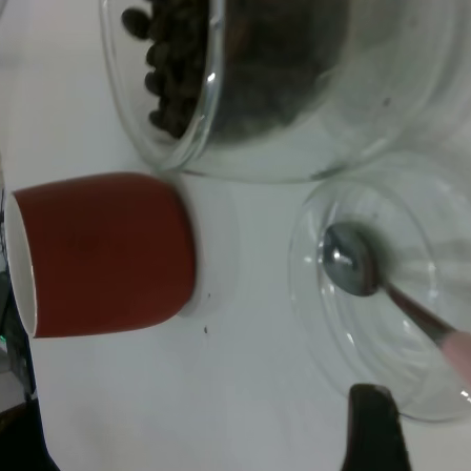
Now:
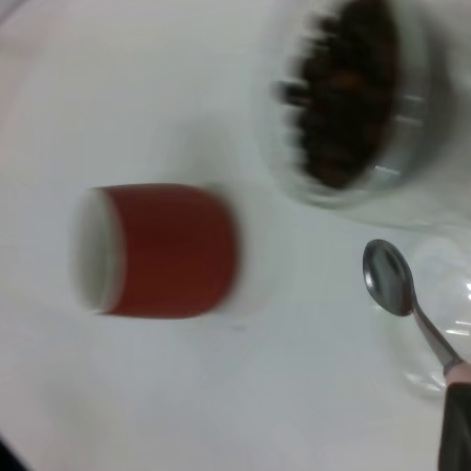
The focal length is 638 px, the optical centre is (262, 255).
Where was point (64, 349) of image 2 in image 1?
[81, 366]
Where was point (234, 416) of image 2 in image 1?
[220, 432]
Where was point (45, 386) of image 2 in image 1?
[74, 405]
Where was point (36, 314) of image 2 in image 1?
hidden
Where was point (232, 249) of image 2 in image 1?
[189, 239]
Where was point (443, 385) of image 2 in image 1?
[411, 382]
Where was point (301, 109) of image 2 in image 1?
[147, 41]
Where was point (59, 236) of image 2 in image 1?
hidden
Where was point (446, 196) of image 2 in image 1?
[378, 132]
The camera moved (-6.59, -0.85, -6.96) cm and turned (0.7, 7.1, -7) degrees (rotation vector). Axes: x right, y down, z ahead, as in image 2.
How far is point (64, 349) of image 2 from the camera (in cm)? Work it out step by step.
Match in image 1: (81, 366)
Lens distortion: small
Corrected for the turn = (81, 366) rotated by (-0.7, -7.1, 7) degrees = (-22, 350)
Disparity in x = -22 - 64 = -86 px
Pixels from centre = -22 - 262 = -284 px
Depth = (focal length * move right - pixels from centre * move ahead) / disparity = (638 * (-6.59) - (-284) * (-6.96)) / (-86) = (-4204.42 - 1976.64) / (-86) = -6181.06 / (-86) = 71.9 cm
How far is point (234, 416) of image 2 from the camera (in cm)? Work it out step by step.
Match in image 1: (220, 432)
Lens distortion: small
Corrected for the turn = (220, 432) rotated by (-0.7, -7.1, 7) degrees = (117, 432)
Disparity in x = 117 - 234 = -117 px
Pixels from centre = 117 - 262 = -145 px
Depth = (focal length * move right - pixels from centre * move ahead) / disparity = (638 * (-6.59) - (-145) * (-6.96)) / (-117) = (-4204.42 - 1009.2) / (-117) = -5213.62 / (-117) = 44.6 cm
